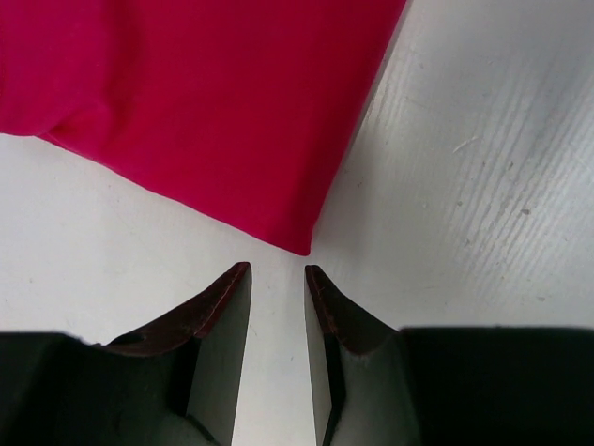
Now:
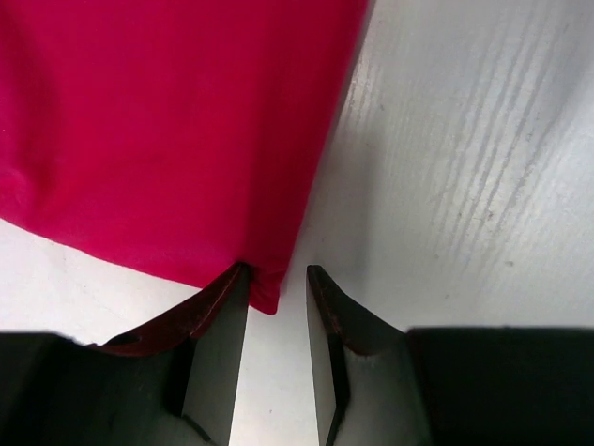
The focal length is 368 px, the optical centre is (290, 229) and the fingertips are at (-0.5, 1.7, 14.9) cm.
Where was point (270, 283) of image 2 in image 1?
[304, 227]
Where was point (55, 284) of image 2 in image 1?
[106, 225]
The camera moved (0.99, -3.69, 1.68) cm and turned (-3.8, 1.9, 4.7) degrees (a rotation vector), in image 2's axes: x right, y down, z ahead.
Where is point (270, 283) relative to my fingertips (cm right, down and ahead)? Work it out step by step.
In image 1: (304, 227)
Lens distortion: small
Corrected for the turn = (304, 227) rotated by (3.8, -1.9, -4.7) degrees = (291, 202)
Shift in y = 202 - 283 = -81 px
Pixels from centre = 202 - 229 = -27 px
Depth = (focal length · move down - pixels from centre · move ahead) / shift = (368 · (-3.69) - (-27) · 1.68) / (-81) = (-1357.92 - (-45.36)) / (-81) = -1312.56 / (-81) = 16.2 cm
Right of the camera = (x - centre x) · depth / focal length = (270 - 290) · 16.2 / 368 = -0.9 cm
Down from the camera = (y - centre y) · depth / focal length = (283 - 229) · 16.2 / 368 = 2.4 cm
From the fingertips = (right, down, depth) - fingertips = (-0.9, 2.4, 16.2) - (-0.5, 1.7, 14.9) = (-0.4, 0.7, 1.3) cm
Would the fingertips close on that exact spot? maybe
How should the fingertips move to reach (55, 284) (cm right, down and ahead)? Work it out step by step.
In image 1: (106, 225)
Lens distortion: small
Corrected for the turn = (106, 225) rotated by (3.8, -1.9, -4.7) degrees = (89, 216)
Shift in y = 216 - 284 = -68 px
Pixels from centre = 216 - 229 = -13 px
Depth = (focal length · move down - pixels from centre · move ahead) / shift = (368 · (-3.69) - (-13) · 1.68) / (-68) = (-1357.92 - (-21.84)) / (-68) = -1336.08 / (-68) = 19.6 cm
Right of the camera = (x - centre x) · depth / focal length = (55 - 290) · 19.6 / 368 = -12.5 cm
Down from the camera = (y - centre y) · depth / focal length = (284 - 229) · 19.6 / 368 = 2.9 cm
From the fingertips = (right, down, depth) - fingertips = (-12.5, 2.9, 19.6) - (-0.5, 1.7, 14.9) = (-12.0, 1.2, 4.7) cm
Would the fingertips close on that exact spot? no
